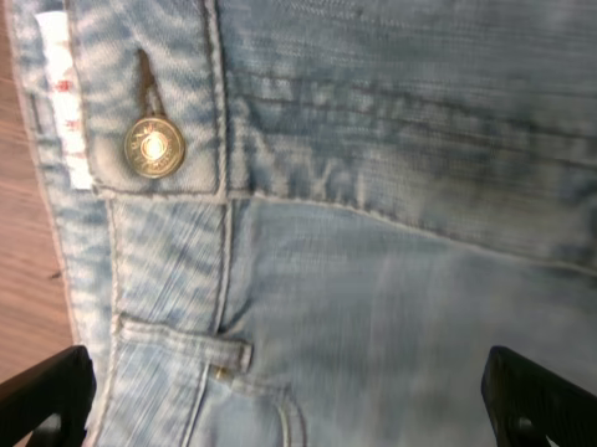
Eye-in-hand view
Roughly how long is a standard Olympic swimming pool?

50 metres

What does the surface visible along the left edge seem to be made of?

It looks like brown wood, or something with a wood-grain finish.

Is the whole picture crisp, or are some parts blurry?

The picture is somewhat soft, with the right side looking noticeably blurry.

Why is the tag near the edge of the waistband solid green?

It isn't green; the tag is white with some reddish markings.

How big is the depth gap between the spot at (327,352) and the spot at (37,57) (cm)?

~4.9 cm

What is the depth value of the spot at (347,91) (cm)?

~12.1 cm

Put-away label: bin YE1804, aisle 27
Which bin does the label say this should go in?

Bin YE1804

